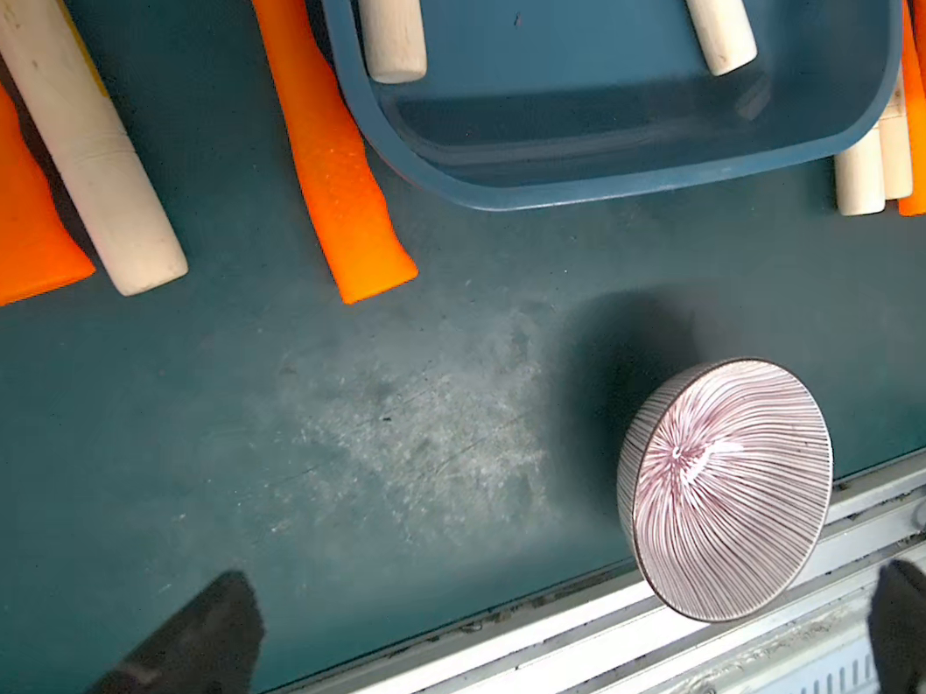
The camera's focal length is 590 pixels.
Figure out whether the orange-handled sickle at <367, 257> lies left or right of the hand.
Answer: Left!
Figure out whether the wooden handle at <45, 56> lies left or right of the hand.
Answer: Left!
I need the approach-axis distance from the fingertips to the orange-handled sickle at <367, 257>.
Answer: 6.0 inches from the fingertips.
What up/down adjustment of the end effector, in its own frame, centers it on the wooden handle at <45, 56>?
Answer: It's 2.5 inches up.
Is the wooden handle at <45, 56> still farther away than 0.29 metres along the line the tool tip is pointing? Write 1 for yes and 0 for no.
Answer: 0
